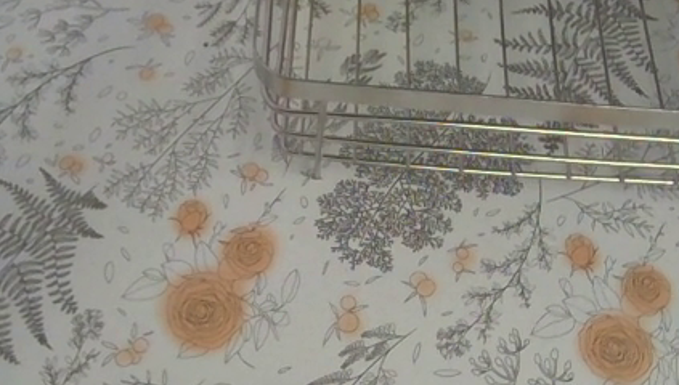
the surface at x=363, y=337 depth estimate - 36.8 centimetres.
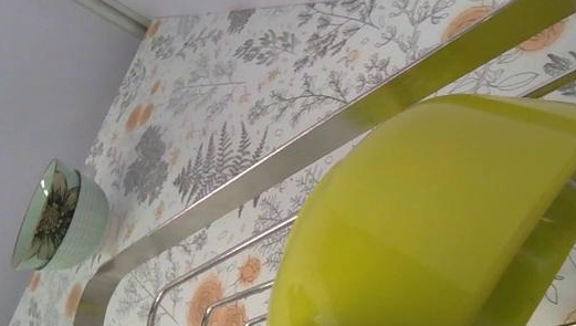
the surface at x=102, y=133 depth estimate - 73.9 centimetres.
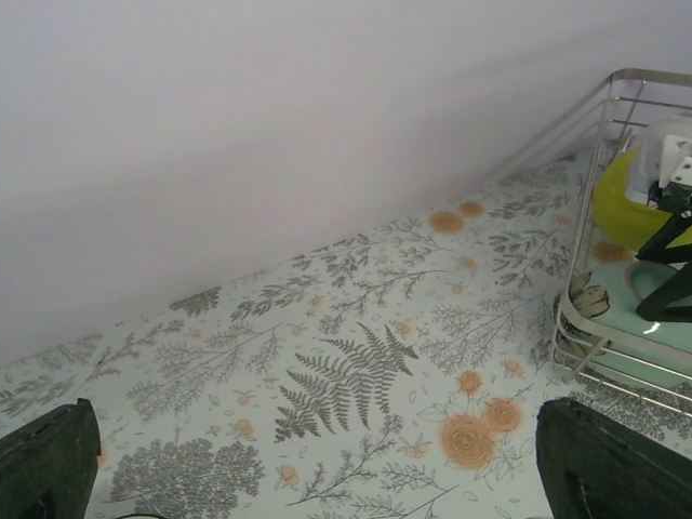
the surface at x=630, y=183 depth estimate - 33.2 centimetres.
